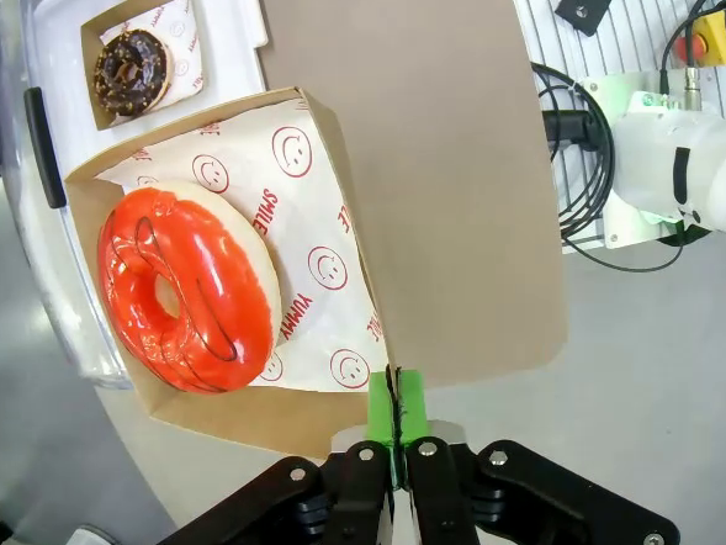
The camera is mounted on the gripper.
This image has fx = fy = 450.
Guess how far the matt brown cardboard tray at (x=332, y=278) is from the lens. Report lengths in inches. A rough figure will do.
Around 7 in.
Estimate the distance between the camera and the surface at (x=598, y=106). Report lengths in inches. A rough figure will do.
19 in, roughly.
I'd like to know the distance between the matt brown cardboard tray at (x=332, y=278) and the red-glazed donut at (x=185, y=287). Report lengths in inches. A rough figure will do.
2 in or so.
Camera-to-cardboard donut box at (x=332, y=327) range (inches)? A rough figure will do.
I'd say 7 in.
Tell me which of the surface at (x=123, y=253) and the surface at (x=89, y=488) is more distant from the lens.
Looks like the surface at (x=89, y=488).
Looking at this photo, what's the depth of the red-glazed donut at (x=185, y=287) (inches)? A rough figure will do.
6 in, roughly.
